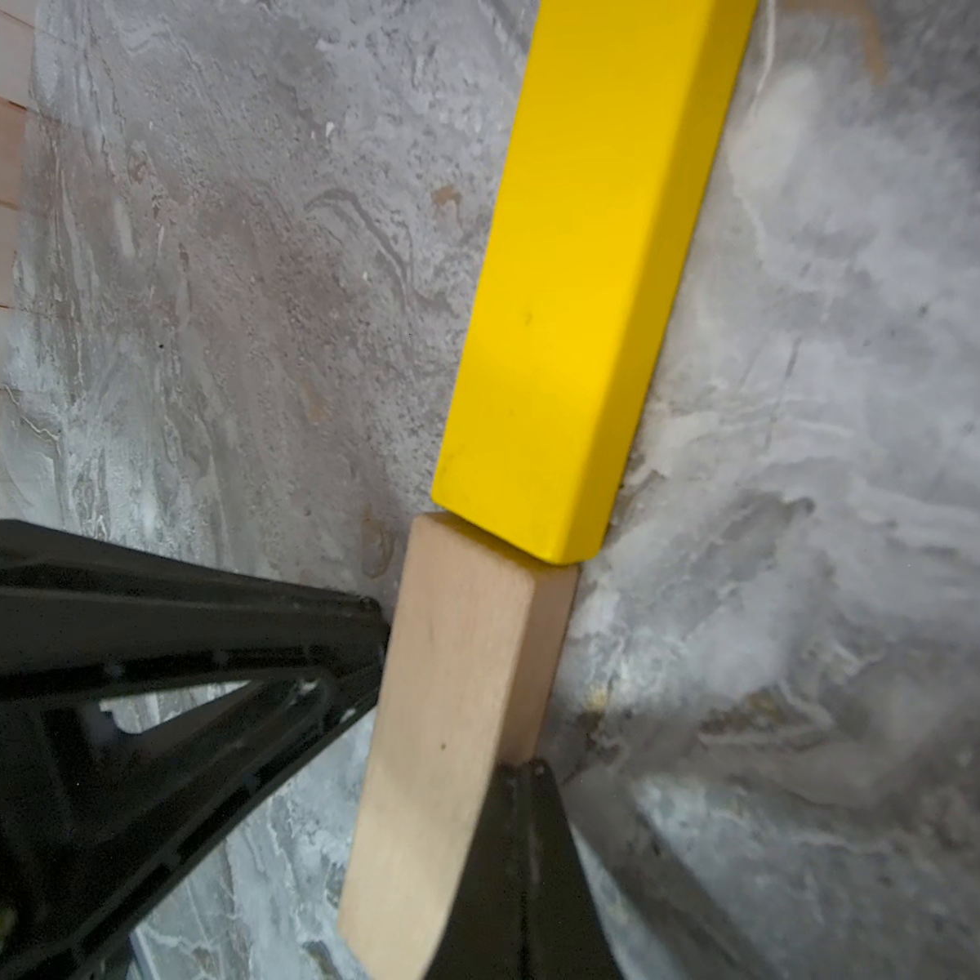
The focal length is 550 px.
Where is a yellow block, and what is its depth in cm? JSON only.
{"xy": [630, 79], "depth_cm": 7.4}
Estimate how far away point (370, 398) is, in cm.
13.2
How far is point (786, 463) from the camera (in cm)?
7.7
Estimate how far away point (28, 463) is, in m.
0.321
